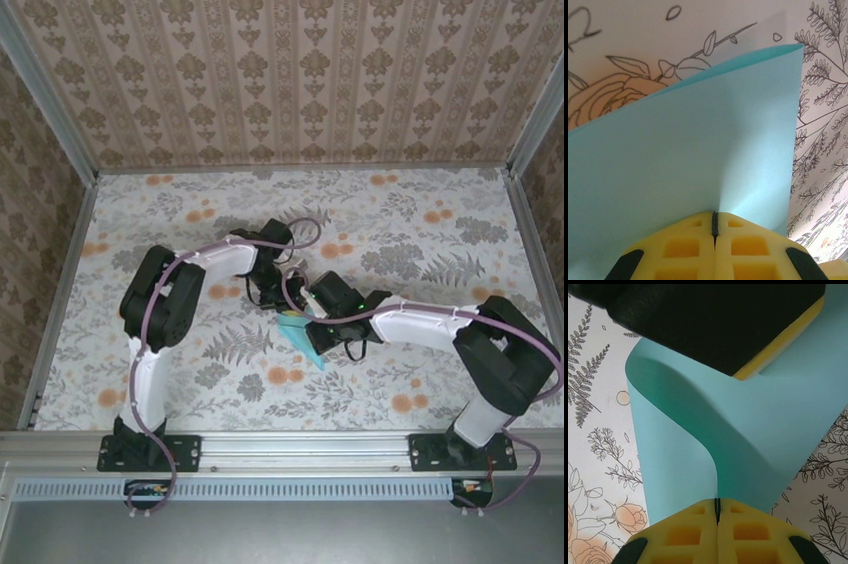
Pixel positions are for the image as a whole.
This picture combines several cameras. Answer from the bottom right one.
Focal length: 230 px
| point (602, 434) farther than the sheet seen at (771, 418) by | 0.9 inches |
| point (616, 325) farther than point (833, 526) by | 0.9 inches |
| point (717, 452) farther than point (638, 536) by | 1.9 inches |
| distance between point (717, 452) and the sheet seen at (771, 418) | 1.2 inches |
| real distance point (761, 475) to point (833, 526) | 1.5 inches |
| line length point (810, 490) to point (638, 536) | 3.0 inches |
